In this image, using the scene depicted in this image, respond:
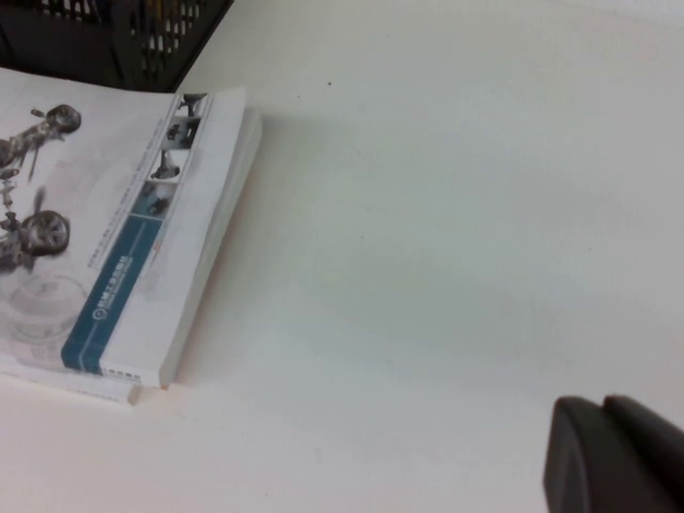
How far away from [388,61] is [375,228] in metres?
0.171

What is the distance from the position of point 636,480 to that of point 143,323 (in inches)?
11.62

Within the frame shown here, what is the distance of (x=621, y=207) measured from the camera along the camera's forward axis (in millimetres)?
454

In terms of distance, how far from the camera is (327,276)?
0.414 metres

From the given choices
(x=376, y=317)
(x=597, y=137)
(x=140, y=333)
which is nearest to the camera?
(x=140, y=333)

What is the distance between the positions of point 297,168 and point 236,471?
217mm

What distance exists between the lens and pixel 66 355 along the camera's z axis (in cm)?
33.5

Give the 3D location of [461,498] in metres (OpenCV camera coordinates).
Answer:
(0.063, 0.119, 0.342)

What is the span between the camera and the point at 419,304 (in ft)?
1.330

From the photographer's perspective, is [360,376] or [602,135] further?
[602,135]

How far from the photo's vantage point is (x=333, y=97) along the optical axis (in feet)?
1.659

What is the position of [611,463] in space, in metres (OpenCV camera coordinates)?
(0.037, 0.027, 0.090)

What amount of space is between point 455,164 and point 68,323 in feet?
0.921

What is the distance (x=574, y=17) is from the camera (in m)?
0.569

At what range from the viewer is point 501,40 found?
550 mm

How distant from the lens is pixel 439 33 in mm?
552

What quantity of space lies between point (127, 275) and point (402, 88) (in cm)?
27.0

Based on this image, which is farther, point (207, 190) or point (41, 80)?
point (41, 80)

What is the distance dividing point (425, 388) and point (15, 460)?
0.225 m

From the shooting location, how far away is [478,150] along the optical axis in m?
0.479

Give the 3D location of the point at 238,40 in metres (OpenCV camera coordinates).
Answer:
(-0.083, -0.191, 0.539)

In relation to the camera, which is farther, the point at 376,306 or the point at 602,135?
the point at 602,135

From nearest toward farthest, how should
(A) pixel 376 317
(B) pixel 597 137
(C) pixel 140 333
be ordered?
(C) pixel 140 333
(A) pixel 376 317
(B) pixel 597 137
